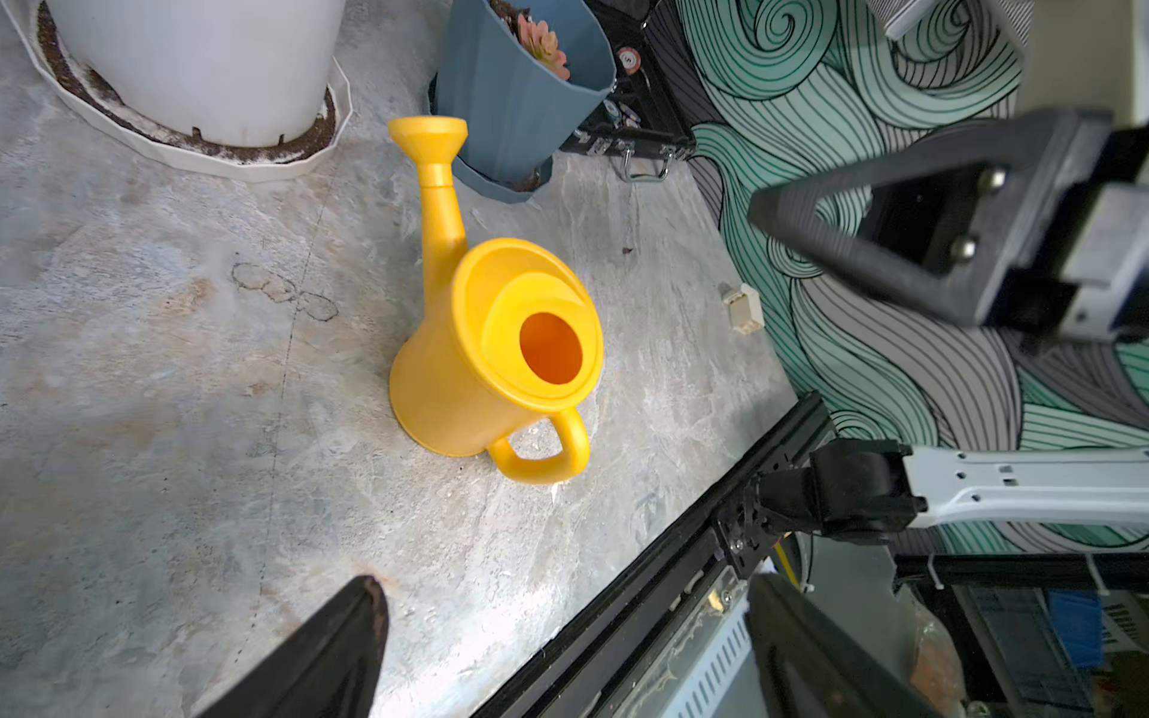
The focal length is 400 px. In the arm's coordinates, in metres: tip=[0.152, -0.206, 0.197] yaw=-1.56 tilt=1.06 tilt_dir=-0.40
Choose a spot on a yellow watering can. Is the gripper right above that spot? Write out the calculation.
Yellow watering can: pixel (497, 367)
Going straight down, the gripper lands at: (378, 584)
Offset right in the image ≈ 0.009 m
Offset up in the image ≈ 0.086 m
Image right, in the arm's axes = (cos(yaw), sin(yaw)) = (cos(-1.56), sin(-1.56)) = (0.011, -1.000)
Image up, in the arm's axes = (-sin(yaw), cos(yaw)) = (1.000, 0.011)
Move = offset right · image right + offset up · image up = 0.009 · (0.011, -1.000) + 0.086 · (1.000, 0.011) = (0.086, -0.008) m
Target = tip + move = (0.152, -0.206) + (0.086, -0.008) = (0.238, -0.214) m
Distance to move = √(0.086² + (-0.008)²) = 0.086 m
Lined up (within 0.02 m)? 0.086 ≥ 0.02, so no
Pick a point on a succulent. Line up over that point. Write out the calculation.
Succulent: pixel (540, 40)
Going straight down, the gripper lands at: (378, 584)
Offset right in the image ≈ 0.030 m
Offset up in the image ≈ 0.377 m
Image right, in the arm's axes = (cos(yaw), sin(yaw)) = (cos(-1.56), sin(-1.56)) = (0.011, -1.000)
Image up, in the arm's axes = (-sin(yaw), cos(yaw)) = (1.000, 0.011)
Move = offset right · image right + offset up · image up = 0.030 · (0.011, -1.000) + 0.377 · (1.000, 0.011) = (0.377, -0.026) m
Target = tip + move = (0.152, -0.206) + (0.377, -0.026) = (0.529, -0.232) m
Distance to move = √(0.377² + (-0.026)²) = 0.378 m
Already lined up (within 0.02 m)? 0.378 ≥ 0.02, so no
